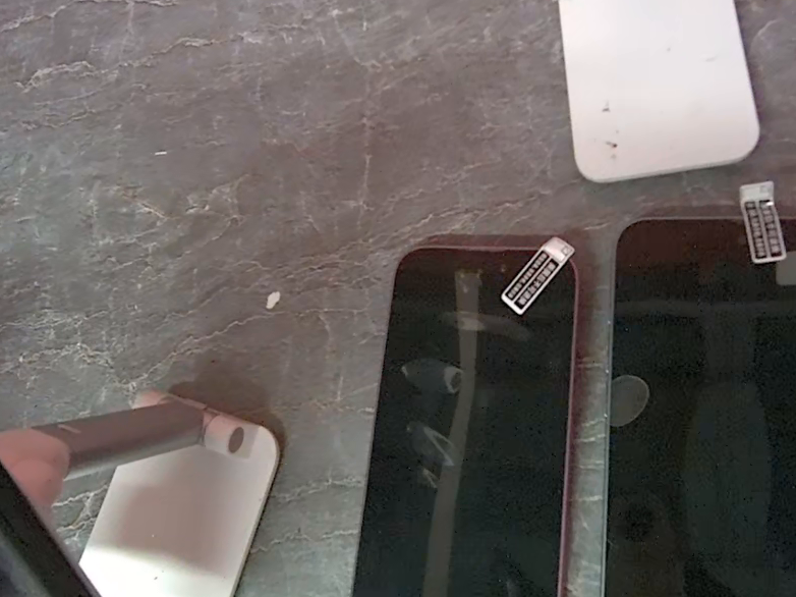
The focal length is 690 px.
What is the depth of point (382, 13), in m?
0.320
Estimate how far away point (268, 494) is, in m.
0.259
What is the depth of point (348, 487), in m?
0.256
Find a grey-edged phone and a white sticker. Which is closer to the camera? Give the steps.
Grey-edged phone: pixel (729, 519), depth: about 21.5 cm
White sticker: pixel (552, 256), depth: about 25.2 cm
Comparison: 21.5 < 25.2
Answer: grey-edged phone
